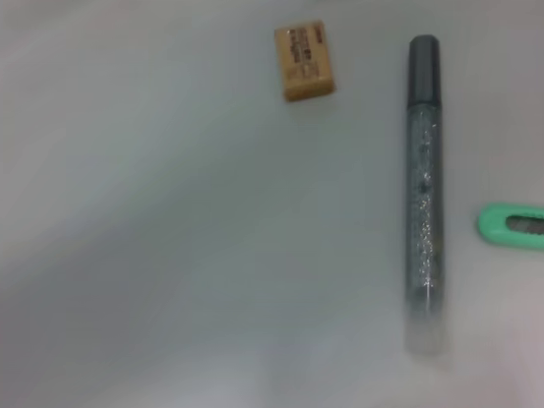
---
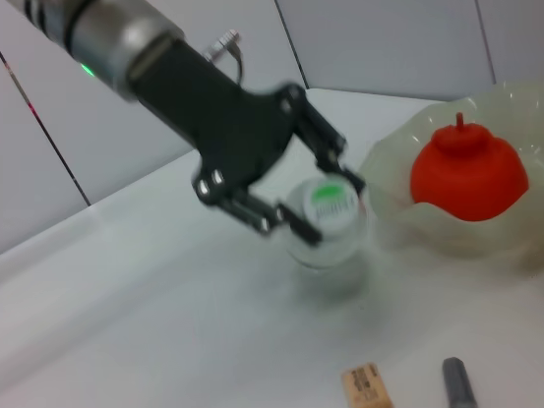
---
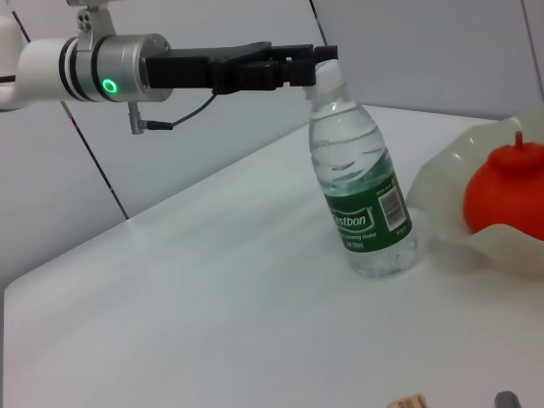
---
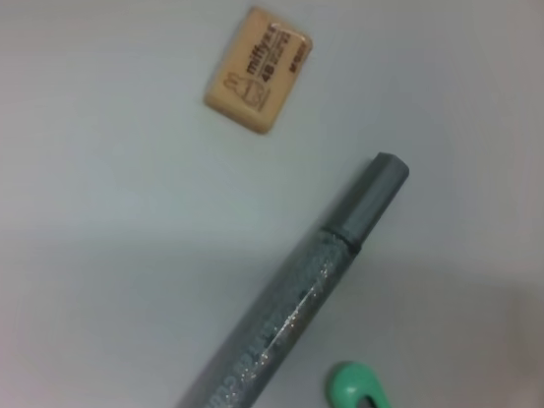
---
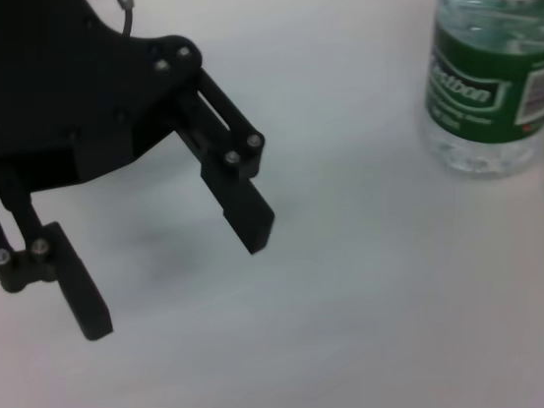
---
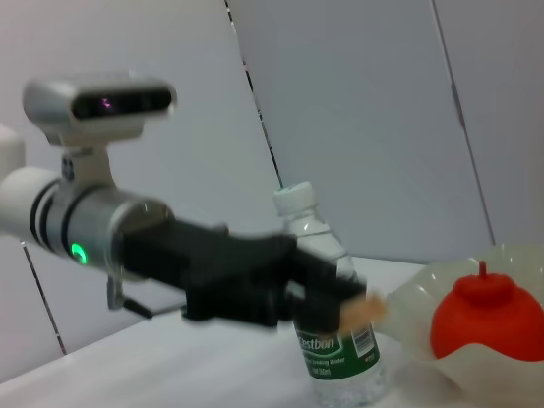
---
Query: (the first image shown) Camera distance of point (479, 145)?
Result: 0.245 m.
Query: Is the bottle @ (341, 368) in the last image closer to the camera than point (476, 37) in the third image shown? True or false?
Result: True.
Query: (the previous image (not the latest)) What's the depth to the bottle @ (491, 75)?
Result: 0.252 m.
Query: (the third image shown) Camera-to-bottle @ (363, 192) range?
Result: 0.460 m.
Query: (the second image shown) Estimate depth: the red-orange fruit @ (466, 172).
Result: 0.456 m.
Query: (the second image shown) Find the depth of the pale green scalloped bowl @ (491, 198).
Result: 0.448 m.
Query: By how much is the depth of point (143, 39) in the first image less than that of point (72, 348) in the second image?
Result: 0.247 m.
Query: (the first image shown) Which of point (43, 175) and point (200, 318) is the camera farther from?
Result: Point (43, 175).
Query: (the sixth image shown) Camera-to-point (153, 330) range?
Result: 0.819 m.
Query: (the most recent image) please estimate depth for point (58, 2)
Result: 0.832 m.
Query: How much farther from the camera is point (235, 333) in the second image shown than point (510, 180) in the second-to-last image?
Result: 0.160 m.
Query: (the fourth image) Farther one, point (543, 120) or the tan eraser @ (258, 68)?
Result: Point (543, 120).
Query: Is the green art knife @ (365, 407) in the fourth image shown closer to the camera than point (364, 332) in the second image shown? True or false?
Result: True.
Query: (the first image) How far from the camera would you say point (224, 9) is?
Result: 0.291 m.
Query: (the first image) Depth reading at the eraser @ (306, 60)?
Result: 0.260 m.
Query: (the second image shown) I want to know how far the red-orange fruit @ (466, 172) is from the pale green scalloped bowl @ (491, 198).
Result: 0.026 m.
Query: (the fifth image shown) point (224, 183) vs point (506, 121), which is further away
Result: Point (506, 121).
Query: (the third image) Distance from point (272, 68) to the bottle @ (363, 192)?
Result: 0.117 m.
